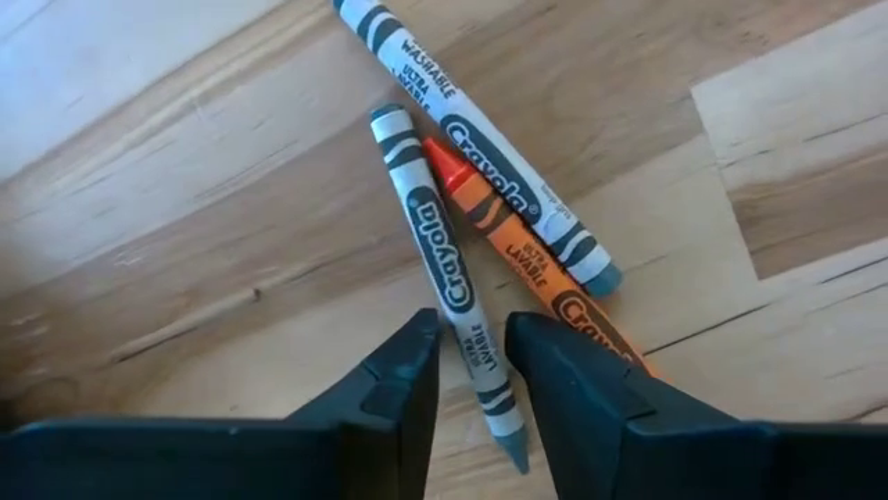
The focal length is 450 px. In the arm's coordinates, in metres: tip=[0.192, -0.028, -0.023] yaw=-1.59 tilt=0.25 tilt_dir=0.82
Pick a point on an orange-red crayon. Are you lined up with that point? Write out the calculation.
Orange-red crayon: pixel (494, 220)
Where the gripper would land: (488, 332)
Offset right in the picture ≈ 0.002 m
Offset up in the picture ≈ 0.029 m
Picture right, in the arm's axes = (cos(yaw), sin(yaw)) = (cos(-1.59), sin(-1.59)) = (-0.019, -1.000)
Picture up, in the arm's axes = (-sin(yaw), cos(yaw)) = (1.000, -0.019)
Move = offset right * picture right + offset up * picture up = 0.002 * (-0.019, -1.000) + 0.029 * (1.000, -0.019) = (0.029, -0.003) m
Target = tip + move = (0.192, -0.028) + (0.029, -0.003) = (0.221, -0.031) m
Length of the move = sqrt(0.029^2 + (-0.003)^2) = 0.029 m
Lined up (within 0.02 m)? 0.029 >= 0.02, so no
